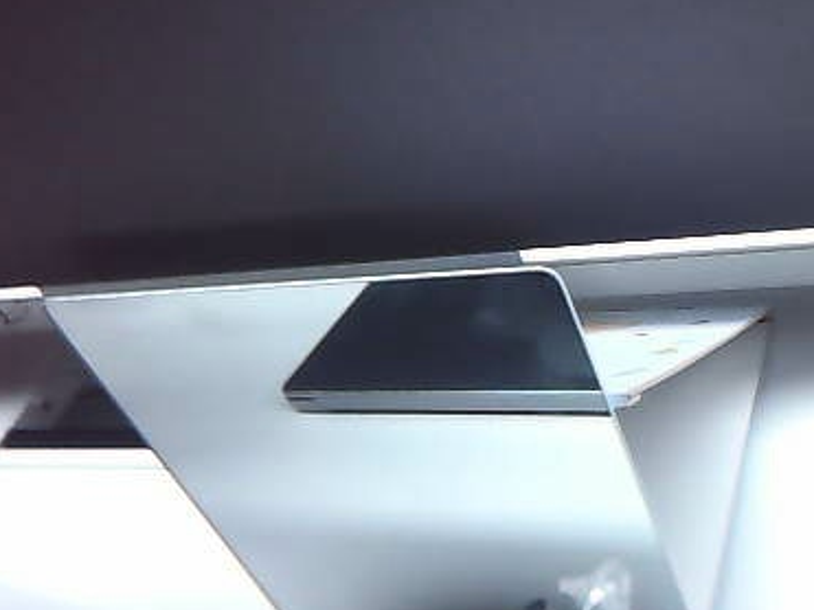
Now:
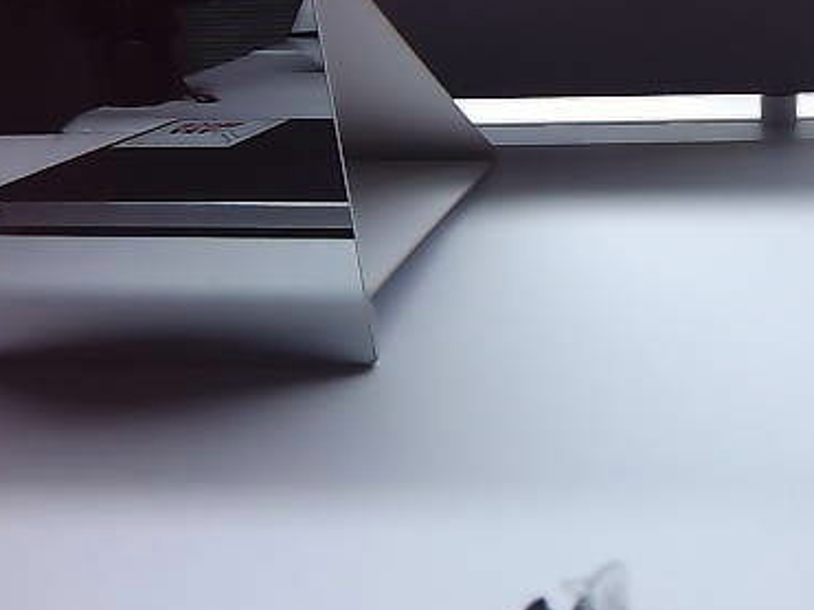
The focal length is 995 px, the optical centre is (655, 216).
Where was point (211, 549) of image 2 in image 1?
out of view
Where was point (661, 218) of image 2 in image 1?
out of view
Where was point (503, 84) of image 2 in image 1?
[769, 225]
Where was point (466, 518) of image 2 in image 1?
out of view
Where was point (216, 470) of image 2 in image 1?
out of view
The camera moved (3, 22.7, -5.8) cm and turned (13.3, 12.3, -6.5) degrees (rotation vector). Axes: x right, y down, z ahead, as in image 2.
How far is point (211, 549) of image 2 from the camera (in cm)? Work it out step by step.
In image 1: out of view, so can't triangulate
Estimated depth ≈ 32.2 cm
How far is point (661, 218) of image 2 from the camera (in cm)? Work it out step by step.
In image 1: out of view, so can't triangulate
Estimated depth ≈ 53.3 cm
